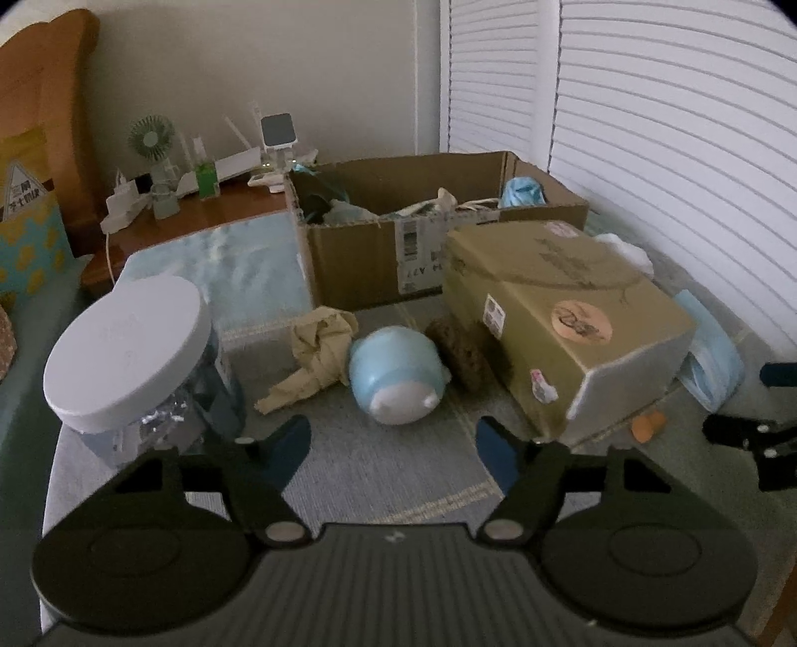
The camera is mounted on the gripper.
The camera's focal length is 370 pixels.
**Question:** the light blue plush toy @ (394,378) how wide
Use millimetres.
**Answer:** roughly 44 mm

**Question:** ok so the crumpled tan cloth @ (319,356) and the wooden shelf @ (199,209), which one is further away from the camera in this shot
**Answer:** The wooden shelf, I'd say.

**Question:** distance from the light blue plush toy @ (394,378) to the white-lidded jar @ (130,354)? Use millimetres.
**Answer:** 118 mm

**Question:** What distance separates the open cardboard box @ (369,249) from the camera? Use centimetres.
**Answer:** The open cardboard box @ (369,249) sits about 22.8 cm away.

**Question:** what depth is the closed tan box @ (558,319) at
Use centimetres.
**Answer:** It's 15.0 cm away.

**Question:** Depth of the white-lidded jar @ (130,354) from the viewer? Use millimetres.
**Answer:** Estimated at 129 mm.

